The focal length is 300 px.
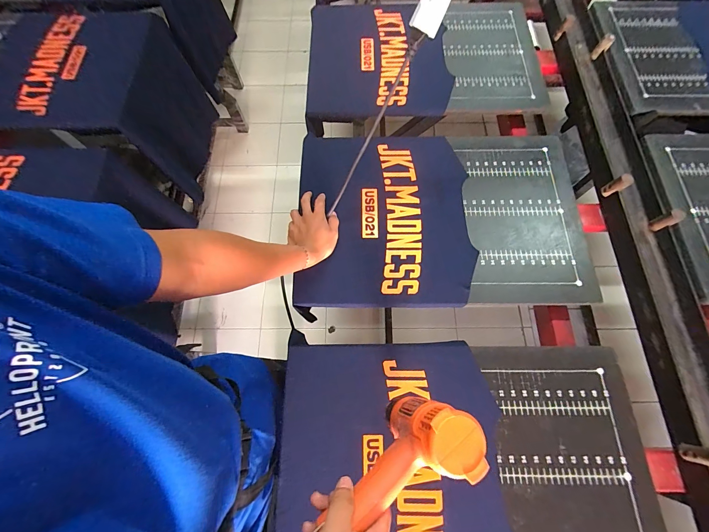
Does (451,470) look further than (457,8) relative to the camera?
No

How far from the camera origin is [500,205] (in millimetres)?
651

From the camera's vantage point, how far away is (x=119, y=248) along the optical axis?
0.26m

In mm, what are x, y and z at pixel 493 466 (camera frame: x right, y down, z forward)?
(229, 328, 492)

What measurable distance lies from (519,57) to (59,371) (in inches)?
41.89

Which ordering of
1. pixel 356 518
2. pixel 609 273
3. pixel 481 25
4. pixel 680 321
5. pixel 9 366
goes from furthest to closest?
pixel 609 273 > pixel 481 25 > pixel 680 321 > pixel 356 518 > pixel 9 366

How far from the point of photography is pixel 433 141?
0.72m

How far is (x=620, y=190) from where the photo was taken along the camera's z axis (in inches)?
24.46

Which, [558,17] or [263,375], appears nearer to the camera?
[263,375]

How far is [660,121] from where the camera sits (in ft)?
2.41

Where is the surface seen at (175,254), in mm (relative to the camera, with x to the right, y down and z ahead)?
(-195, -13, 326)

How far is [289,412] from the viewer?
0.53 m

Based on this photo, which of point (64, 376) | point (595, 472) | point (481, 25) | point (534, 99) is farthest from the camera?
point (481, 25)

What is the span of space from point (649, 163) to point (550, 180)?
0.24 m

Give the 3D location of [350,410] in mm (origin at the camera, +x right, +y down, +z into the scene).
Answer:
(-6, 261, 542)

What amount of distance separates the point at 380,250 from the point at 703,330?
2.045 ft

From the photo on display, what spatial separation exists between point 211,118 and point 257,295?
81.7cm

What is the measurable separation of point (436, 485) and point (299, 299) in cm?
38.9

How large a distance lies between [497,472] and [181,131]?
1.42 m

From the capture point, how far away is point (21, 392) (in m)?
0.18

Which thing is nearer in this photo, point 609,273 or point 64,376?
point 64,376

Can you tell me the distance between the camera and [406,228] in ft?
2.09

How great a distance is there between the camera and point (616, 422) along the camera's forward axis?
51.2cm
